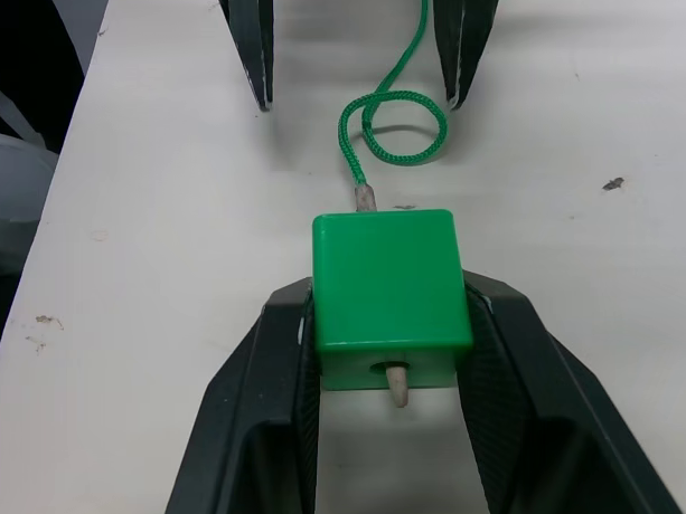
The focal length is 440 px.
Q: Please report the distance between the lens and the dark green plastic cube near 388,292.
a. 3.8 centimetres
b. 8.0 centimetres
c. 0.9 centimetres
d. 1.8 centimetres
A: b
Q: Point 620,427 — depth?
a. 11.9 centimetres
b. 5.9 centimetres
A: b
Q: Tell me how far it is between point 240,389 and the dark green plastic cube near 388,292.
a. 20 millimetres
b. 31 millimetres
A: b
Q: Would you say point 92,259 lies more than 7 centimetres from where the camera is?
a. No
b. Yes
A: b
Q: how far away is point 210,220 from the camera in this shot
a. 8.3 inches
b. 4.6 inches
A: b
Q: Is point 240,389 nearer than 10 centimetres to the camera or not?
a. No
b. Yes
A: b
